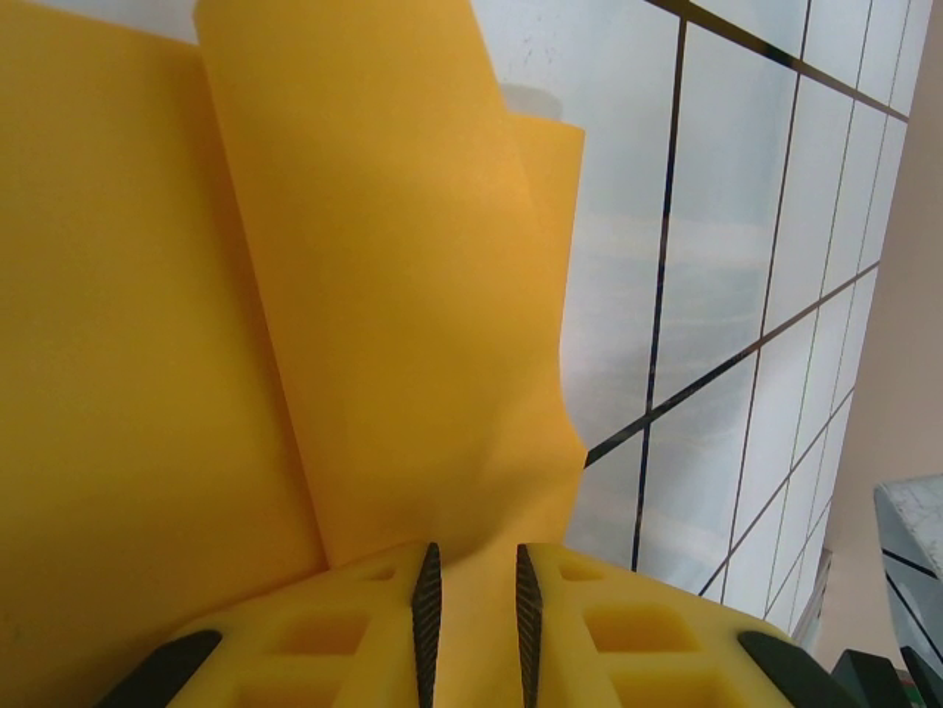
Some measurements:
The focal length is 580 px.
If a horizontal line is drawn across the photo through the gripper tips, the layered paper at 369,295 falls above it.
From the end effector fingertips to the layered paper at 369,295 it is 4.9 centimeters.
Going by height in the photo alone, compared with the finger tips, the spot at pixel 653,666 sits lower.
